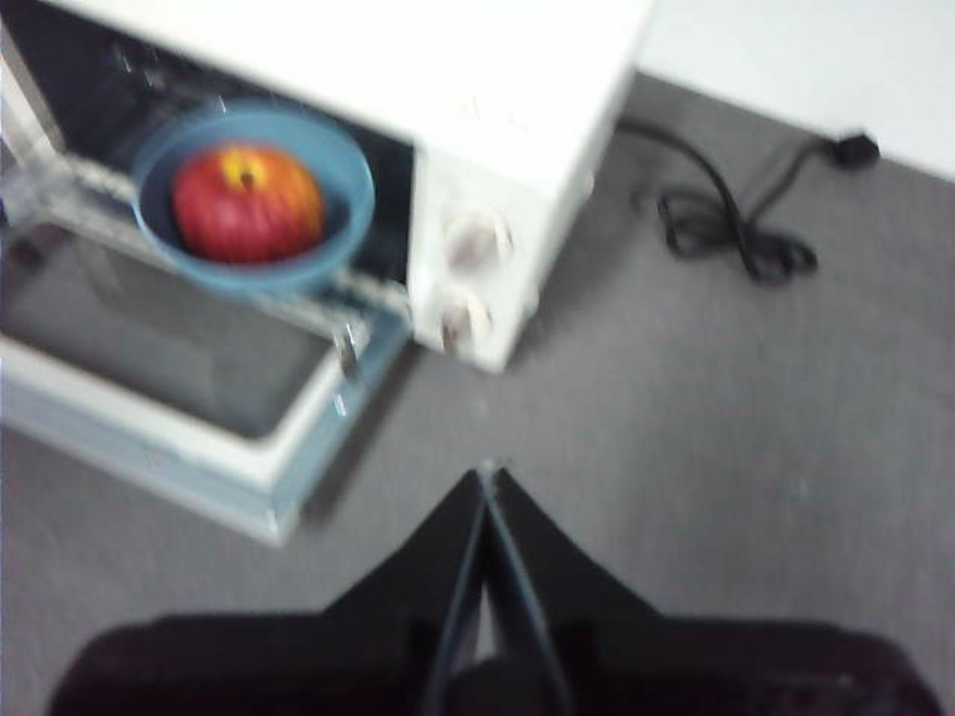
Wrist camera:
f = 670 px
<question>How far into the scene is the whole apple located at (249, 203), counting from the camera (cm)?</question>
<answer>33.2</answer>
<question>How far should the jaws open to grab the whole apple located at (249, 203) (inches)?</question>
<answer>2.9</answer>
